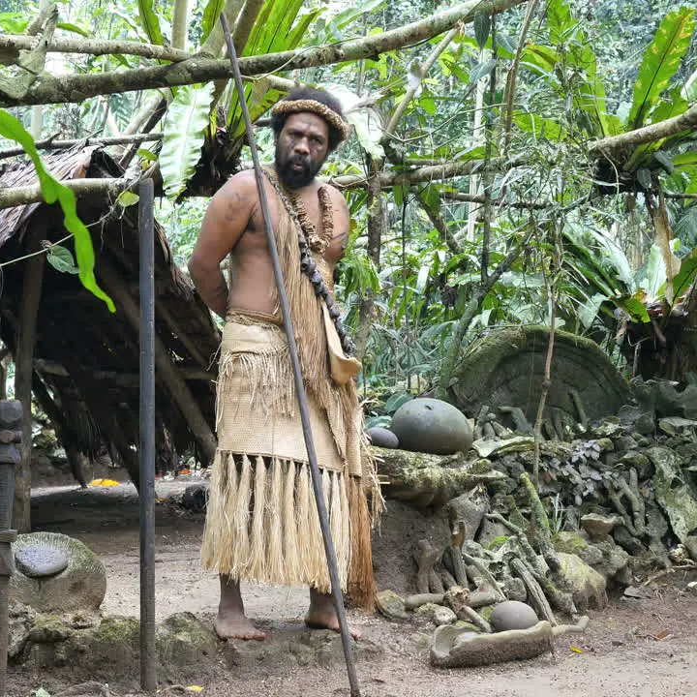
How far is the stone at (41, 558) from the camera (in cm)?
357.6
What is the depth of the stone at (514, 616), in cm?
392.4
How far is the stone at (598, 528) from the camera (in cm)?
553.1
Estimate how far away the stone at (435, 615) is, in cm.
417.2
